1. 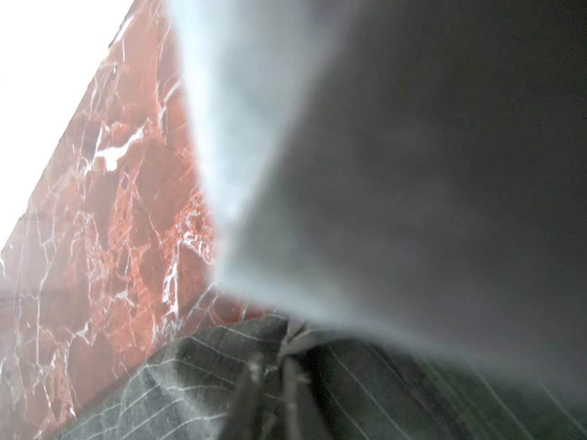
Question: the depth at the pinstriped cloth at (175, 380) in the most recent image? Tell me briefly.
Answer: Depth: 0.122 m.

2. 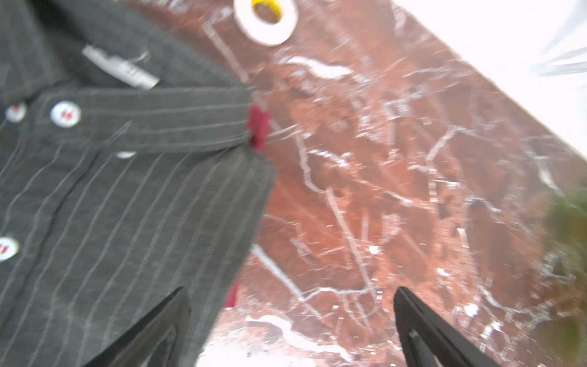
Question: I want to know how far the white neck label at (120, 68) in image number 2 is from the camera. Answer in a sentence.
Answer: It's roughly 0.141 m from the lens.

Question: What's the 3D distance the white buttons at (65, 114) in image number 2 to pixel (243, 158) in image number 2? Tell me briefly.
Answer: roughly 0.101 m

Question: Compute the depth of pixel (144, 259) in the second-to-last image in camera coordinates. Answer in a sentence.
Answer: It's roughly 0.184 m from the lens.

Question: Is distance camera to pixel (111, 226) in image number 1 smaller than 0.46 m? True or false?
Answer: true

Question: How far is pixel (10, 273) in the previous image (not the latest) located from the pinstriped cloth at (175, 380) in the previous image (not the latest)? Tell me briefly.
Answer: Close to 0.455 m.

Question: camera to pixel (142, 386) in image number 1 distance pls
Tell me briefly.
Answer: 0.141 m.

